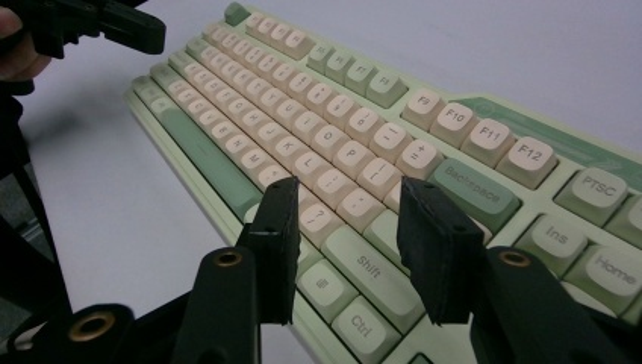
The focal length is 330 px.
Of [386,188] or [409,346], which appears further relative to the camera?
[386,188]

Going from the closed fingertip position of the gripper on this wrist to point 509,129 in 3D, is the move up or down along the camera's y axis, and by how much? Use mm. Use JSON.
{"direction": "up", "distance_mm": 30}

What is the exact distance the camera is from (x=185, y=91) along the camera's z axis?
245mm

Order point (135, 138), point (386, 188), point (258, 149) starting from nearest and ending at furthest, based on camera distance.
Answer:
point (386, 188), point (258, 149), point (135, 138)

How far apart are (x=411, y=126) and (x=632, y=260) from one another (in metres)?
0.10

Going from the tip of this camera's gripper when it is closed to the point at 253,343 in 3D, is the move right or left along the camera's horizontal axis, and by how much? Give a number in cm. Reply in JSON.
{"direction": "left", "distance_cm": 1.9}

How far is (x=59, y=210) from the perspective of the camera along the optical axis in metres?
0.25

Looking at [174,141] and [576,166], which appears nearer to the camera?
[576,166]

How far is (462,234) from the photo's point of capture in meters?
0.07

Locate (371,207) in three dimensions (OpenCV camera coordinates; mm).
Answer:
(24, 12, 152)

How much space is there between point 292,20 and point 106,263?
0.27 metres

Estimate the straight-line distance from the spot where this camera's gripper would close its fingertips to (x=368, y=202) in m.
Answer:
0.04

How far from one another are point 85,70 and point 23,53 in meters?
0.15

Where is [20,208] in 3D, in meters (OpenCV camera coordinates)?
(-1.067, 0.096, 1.163)

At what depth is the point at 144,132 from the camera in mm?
277

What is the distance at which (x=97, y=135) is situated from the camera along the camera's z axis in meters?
0.29

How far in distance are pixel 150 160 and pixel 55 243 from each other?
0.276 ft

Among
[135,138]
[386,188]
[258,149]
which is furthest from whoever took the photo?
[135,138]

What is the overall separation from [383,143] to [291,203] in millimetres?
93

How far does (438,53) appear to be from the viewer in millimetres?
250

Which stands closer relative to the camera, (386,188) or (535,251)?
(535,251)

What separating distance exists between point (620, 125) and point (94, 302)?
31.6 cm

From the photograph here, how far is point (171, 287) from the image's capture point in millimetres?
186

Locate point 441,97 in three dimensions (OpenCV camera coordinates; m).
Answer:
(0.062, -0.043, 0.170)

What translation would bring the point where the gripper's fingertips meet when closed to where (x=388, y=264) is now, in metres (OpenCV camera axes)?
(0.019, 0.028, 0.024)

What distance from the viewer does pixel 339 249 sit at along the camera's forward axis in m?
0.14

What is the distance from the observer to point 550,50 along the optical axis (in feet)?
0.74
